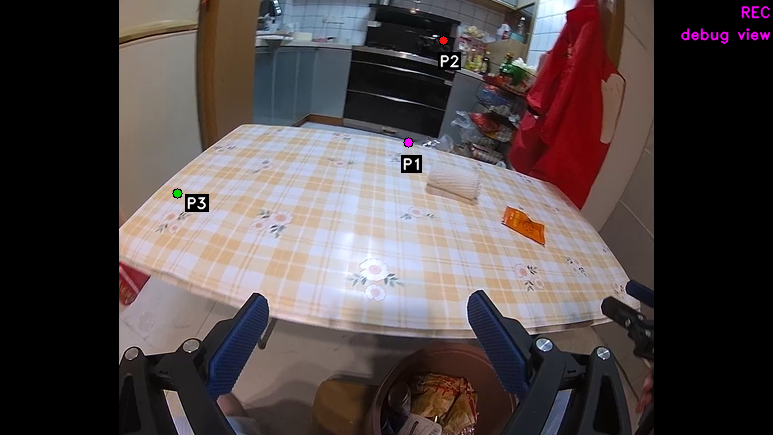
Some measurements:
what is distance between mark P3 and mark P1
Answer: 210.1 centimetres
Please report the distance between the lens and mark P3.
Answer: 35.4 centimetres
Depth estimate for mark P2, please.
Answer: 196.7 centimetres
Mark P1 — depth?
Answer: 224.6 centimetres
